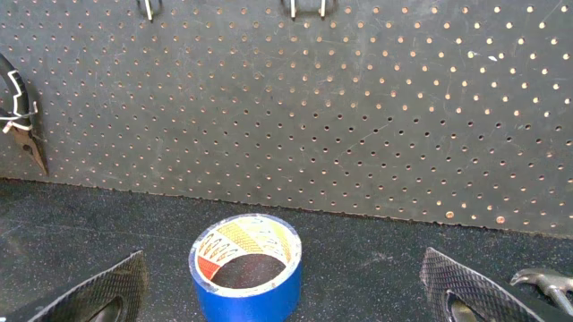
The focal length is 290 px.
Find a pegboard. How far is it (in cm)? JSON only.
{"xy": [382, 110], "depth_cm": 29.6}
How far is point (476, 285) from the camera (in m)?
0.073
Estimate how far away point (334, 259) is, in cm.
29.0
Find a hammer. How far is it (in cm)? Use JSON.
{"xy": [553, 283], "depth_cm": 25.0}
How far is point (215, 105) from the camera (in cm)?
33.0
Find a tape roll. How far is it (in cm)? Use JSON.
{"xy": [255, 235], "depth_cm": 28.4}
